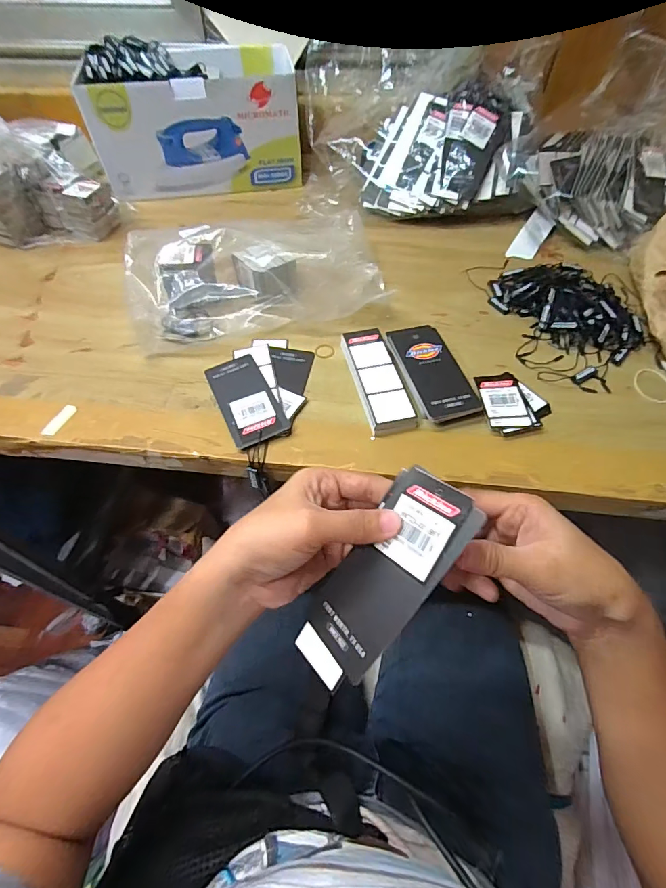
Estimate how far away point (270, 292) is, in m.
0.415
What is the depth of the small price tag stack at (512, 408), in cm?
38.2
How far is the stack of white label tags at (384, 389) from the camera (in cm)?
39.6
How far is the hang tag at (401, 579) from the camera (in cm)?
22.5
